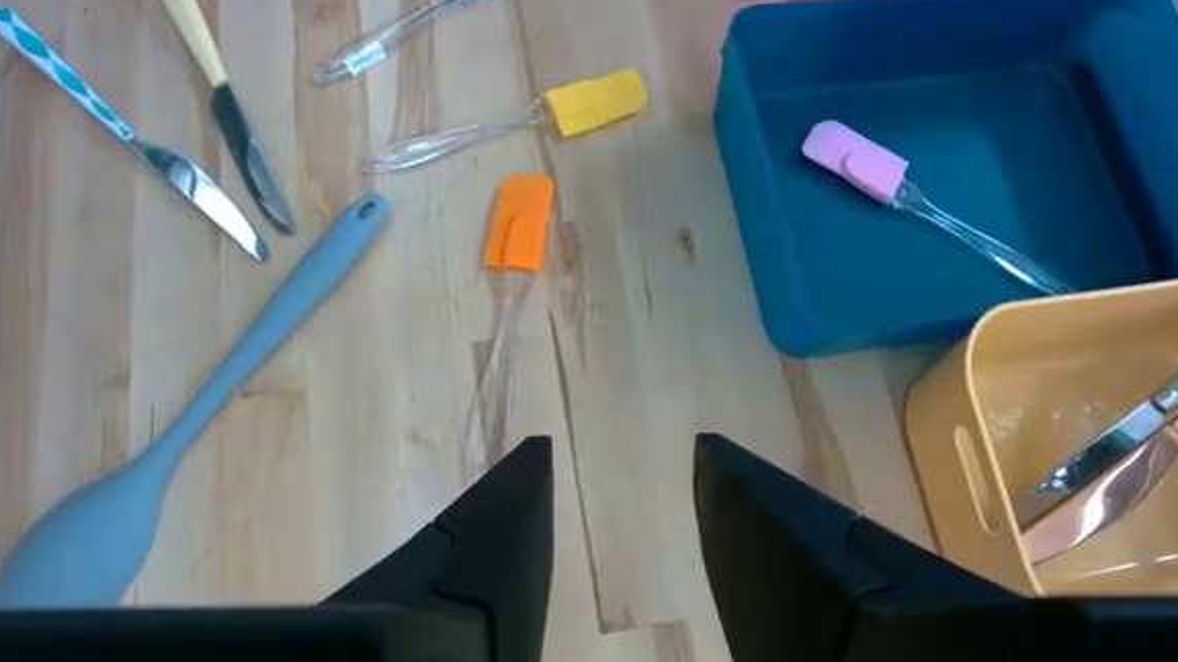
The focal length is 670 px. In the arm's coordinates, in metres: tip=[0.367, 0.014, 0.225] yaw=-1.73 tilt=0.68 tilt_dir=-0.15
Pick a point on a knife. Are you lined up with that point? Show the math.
Knife: pixel (187, 177)
Spot straight below the gripper: (595, 543)
Error right in the picture ≈ -0.228 m
Error up in the picture ≈ 0.196 m
Picture right, in the arm's axes = (cos(yaw), sin(yaw)) = (cos(-1.73), sin(-1.73)) = (-0.159, -0.987)
Picture up, in the arm's axes = (-sin(yaw), cos(yaw)) = (0.987, -0.159)
Move = error right · picture right + error up · picture up = -0.228 · (-0.159, -0.987) + 0.196 · (0.987, -0.159) = (0.230, 0.194) m
New position = tip + move = (0.367, 0.014) + (0.230, 0.194) = (0.597, 0.208) m
Length of the move = √(0.230² + 0.194²) = 0.301 m
Lined up (within 0.02 m)? 0.301 ≥ 0.02, so no
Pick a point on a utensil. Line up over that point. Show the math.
Utensil: pixel (72, 564)
Spot straight below the gripper: (595, 543)
Error right in the picture ≈ -0.246 m
Error up in the picture ≈ -0.012 m
Picture right, in the arm's axes = (cos(yaw), sin(yaw)) = (cos(-1.73), sin(-1.73)) = (-0.159, -0.987)
Picture up, in the arm's axes = (-sin(yaw), cos(yaw)) = (0.987, -0.159)
Move = error right · picture right + error up · picture up = -0.246 · (-0.159, -0.987) + (-0.012) · (0.987, -0.159) = (0.027, 0.245) m
New position = tip + move = (0.367, 0.014) + (0.027, 0.245) = (0.394, 0.259) m
Length of the move = √(0.027² + 0.245²) = 0.246 m
Lined up before moving (within 0.02 m)? 0.246 ≥ 0.02, so no
